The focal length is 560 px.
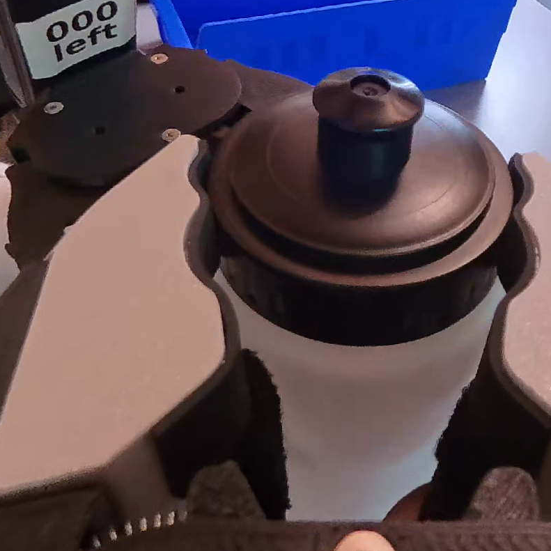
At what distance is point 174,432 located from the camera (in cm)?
7.3

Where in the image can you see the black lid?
[357,207]

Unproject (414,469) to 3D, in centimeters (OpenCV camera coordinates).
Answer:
(6.9, 9.0, 28.1)

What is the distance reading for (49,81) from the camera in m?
0.196

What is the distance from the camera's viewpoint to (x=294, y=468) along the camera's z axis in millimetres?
286

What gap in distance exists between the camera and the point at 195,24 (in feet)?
1.857

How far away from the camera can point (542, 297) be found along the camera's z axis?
81 mm

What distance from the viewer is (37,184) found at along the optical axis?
7.17 inches

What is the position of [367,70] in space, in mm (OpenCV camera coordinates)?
(19, -43, 110)

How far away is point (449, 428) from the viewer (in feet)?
0.926

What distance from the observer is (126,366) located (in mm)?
80
